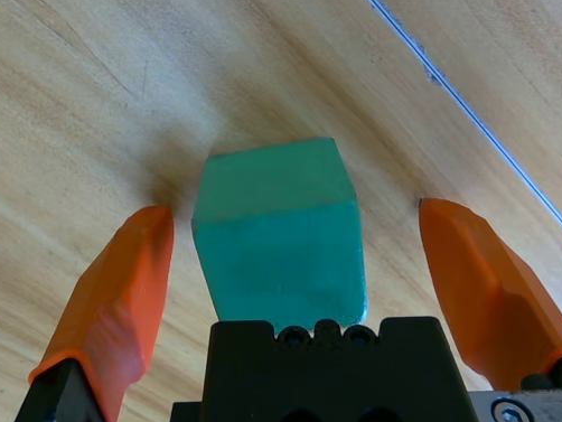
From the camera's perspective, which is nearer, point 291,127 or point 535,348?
point 535,348

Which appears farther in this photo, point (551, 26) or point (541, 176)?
point (541, 176)

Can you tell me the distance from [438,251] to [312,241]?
0.044m

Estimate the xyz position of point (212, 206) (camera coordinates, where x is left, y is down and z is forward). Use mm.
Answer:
(17, -1, 108)

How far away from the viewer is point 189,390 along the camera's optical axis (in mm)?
196

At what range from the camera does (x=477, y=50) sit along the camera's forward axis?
0.410 feet

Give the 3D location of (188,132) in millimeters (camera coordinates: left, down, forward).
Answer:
(28, -24, 134)

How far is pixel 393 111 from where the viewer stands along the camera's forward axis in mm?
134

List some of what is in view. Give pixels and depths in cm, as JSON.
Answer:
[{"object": "cube", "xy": [280, 234], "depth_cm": 10.4}]

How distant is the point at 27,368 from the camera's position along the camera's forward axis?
0.184 m

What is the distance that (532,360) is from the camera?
0.091 meters

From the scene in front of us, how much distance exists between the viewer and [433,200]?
14.1 centimetres

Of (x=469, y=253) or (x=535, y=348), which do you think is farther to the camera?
(x=469, y=253)

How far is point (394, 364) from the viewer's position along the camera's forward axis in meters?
0.072

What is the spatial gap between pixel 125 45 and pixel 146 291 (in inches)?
2.66

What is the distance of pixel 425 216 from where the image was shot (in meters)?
0.138

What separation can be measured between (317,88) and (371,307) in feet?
0.296

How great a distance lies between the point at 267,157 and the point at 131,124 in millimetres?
42
